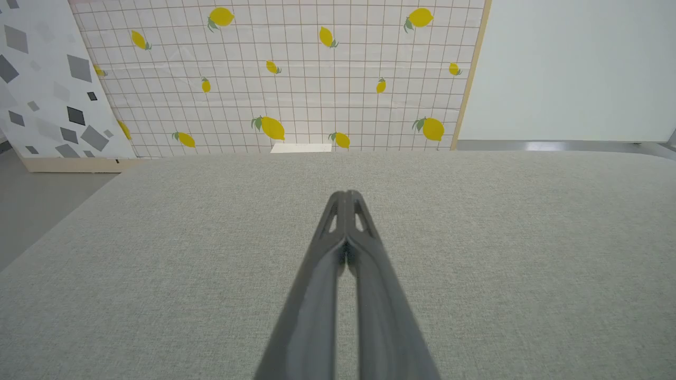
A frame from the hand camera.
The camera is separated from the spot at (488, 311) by 21.3 centimetres.
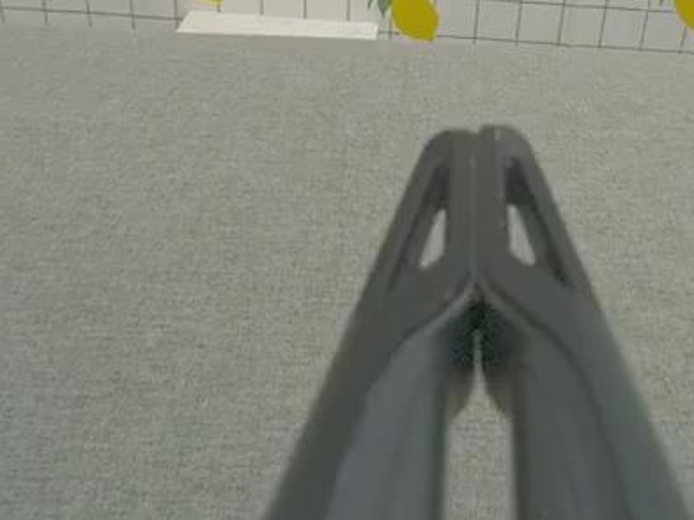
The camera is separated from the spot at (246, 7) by 98.8 centimetres.
